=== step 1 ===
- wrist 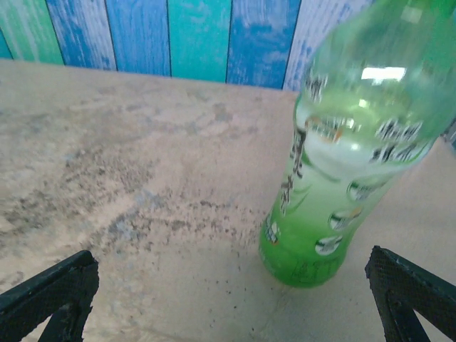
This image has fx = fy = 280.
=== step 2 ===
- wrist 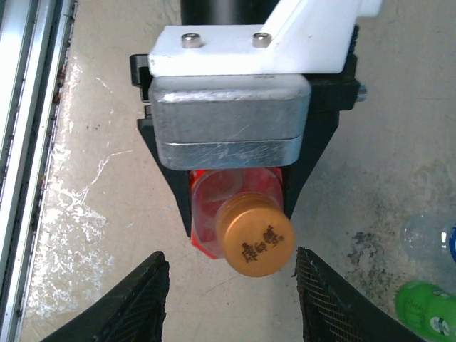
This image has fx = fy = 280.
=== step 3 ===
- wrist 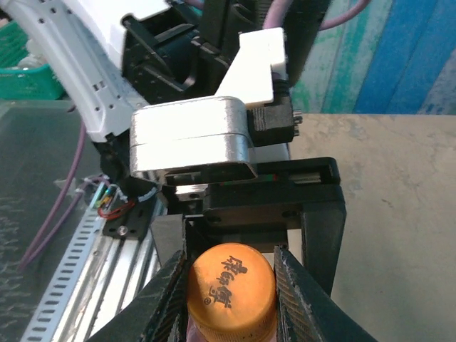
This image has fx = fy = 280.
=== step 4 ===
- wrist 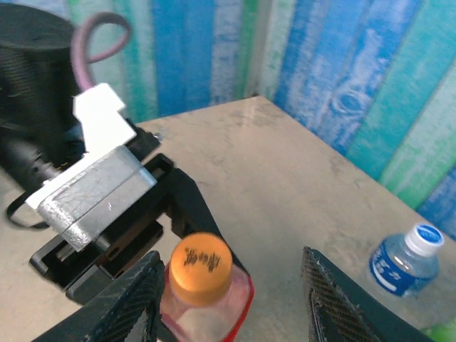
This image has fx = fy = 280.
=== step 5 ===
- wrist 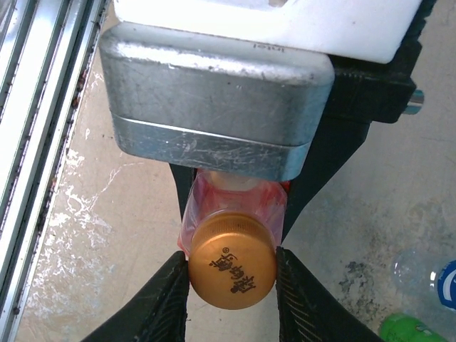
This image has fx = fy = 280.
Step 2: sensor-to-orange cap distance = 10.6 centimetres.
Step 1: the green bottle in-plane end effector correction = Right 5.2 centimetres, then up 2.1 centimetres.
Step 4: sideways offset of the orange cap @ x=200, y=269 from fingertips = Left 1.4 centimetres.
